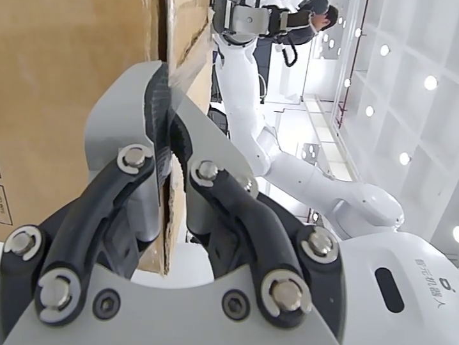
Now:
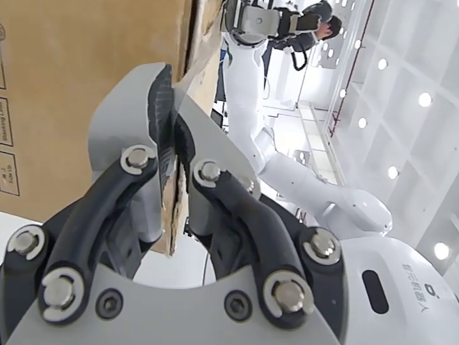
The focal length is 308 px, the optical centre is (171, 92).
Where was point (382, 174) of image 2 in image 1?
[394, 161]
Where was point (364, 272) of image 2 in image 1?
[377, 270]
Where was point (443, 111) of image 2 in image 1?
[449, 92]
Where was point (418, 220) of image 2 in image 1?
[434, 204]
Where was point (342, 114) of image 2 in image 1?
[349, 104]
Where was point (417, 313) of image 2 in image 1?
[434, 310]
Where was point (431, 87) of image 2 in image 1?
[435, 69]
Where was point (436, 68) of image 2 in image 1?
[439, 51]
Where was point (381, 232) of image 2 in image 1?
[393, 226]
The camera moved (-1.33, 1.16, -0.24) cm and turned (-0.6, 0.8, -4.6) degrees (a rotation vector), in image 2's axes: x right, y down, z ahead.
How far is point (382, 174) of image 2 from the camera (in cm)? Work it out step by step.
In image 1: (394, 161)
Lens distortion: too large to triangulate
Depth by eye ~ 672.2 cm
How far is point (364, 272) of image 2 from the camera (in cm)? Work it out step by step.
In image 1: (377, 270)
Lens distortion: too large to triangulate
Depth by eye ~ 47.1 cm
